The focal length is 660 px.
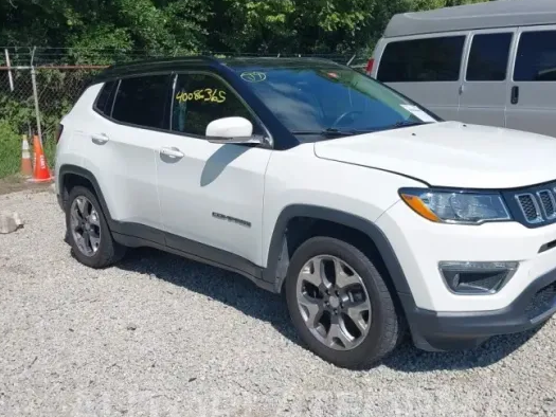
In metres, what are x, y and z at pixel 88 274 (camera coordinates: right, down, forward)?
(-1.57, 0.55, 5.55)

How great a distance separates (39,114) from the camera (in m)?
11.6

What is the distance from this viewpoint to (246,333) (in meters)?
4.27

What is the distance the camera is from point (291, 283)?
3.88 m

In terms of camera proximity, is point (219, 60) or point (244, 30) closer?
point (219, 60)

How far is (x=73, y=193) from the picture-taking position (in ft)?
18.7

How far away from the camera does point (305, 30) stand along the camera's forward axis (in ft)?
55.0

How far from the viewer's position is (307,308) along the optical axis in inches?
151

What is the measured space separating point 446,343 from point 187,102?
2.45m

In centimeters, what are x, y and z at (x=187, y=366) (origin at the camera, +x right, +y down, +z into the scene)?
(-52, 92, 388)

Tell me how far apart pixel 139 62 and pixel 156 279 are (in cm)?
175

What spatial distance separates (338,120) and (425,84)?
4.81 metres

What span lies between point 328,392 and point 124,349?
1.36m

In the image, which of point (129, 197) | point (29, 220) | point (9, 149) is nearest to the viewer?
point (129, 197)

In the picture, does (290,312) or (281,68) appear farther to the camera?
(281,68)

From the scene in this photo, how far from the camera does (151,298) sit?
4943mm

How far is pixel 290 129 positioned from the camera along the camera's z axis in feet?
13.1

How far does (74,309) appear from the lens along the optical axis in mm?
4815

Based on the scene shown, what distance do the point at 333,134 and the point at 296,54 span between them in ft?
42.5

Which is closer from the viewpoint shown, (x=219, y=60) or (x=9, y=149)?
(x=219, y=60)

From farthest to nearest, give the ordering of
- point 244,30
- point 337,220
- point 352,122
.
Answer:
point 244,30 > point 352,122 > point 337,220

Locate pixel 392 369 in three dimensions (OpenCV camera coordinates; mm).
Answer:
(643, 907, 3741)

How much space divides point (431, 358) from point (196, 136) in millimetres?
2088
